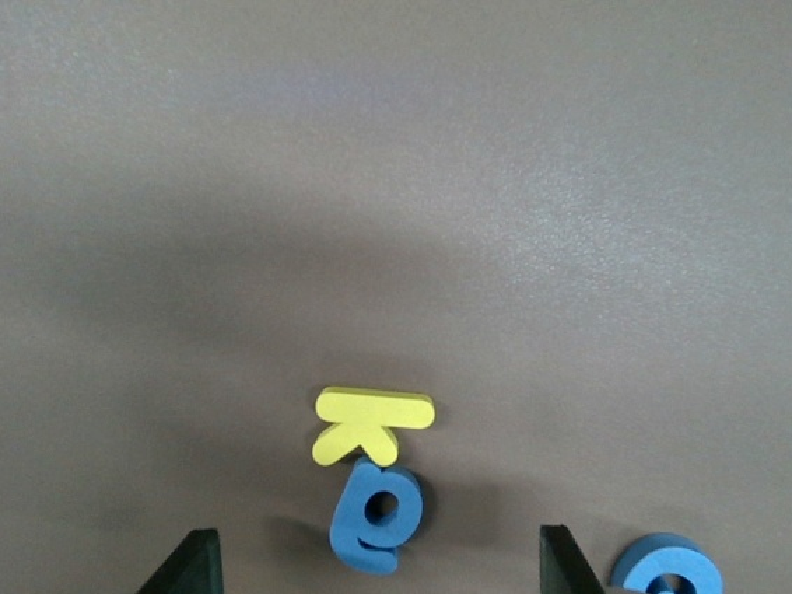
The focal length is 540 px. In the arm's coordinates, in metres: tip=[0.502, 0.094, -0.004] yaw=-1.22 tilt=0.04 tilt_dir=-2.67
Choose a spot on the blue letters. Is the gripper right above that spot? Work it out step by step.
Blue letters: pixel (375, 516)
Where the gripper would land: (381, 535)
Gap right in the image ≈ -0.002 m
Gap up in the image ≈ 0.006 m
Image right, in the arm's axes = (cos(yaw), sin(yaw)) = (cos(-1.22), sin(-1.22)) = (0.344, -0.939)
Image up, in the arm's axes = (-sin(yaw), cos(yaw)) = (0.939, 0.344)
Move = gap right · image right + gap up · image up = -0.002 · (0.344, -0.939) + 0.006 · (0.939, 0.344) = (0.005, 0.004) m
Target = tip + move = (0.502, 0.094) + (0.005, 0.004) = (0.507, 0.098) m
Distance to move = √(0.005² + 0.004²) = 0.006 m
Lined up (within 0.02 m)? 0.006 < 0.02, so yes
